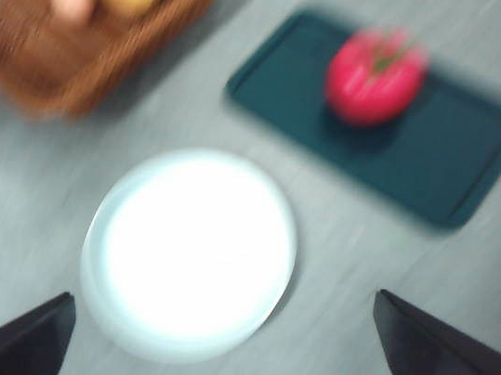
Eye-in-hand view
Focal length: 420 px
alignment offset from the gripper axis to the tomato at x=374, y=74 (m; positive means left and down): (-0.13, -0.04)
gripper advance to level with the tomato at x=374, y=74 (m): 0.27
the tray at x=451, y=139 L/R of the jaws: right
the plate at x=191, y=252 offset left or right of the jaws (m; use signs: + is left): +0.03
fingertips to the tray at x=451, y=139 along approach axis (m): 0.28
viewer distance to the plate at x=191, y=252 (m): 0.38
